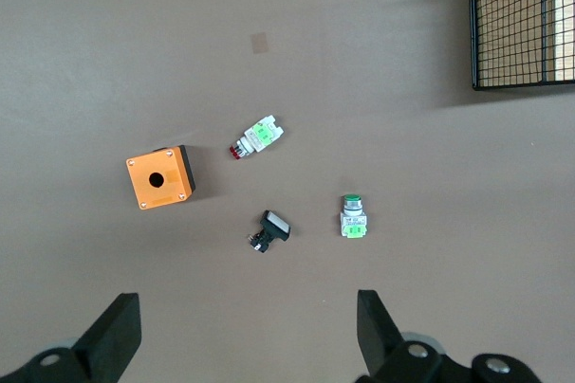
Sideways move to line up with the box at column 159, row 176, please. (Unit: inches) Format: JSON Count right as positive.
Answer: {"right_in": -6.1}
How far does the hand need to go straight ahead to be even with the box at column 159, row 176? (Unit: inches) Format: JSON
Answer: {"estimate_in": 14.4}
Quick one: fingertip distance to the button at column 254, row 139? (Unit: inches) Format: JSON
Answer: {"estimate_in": 15.6}
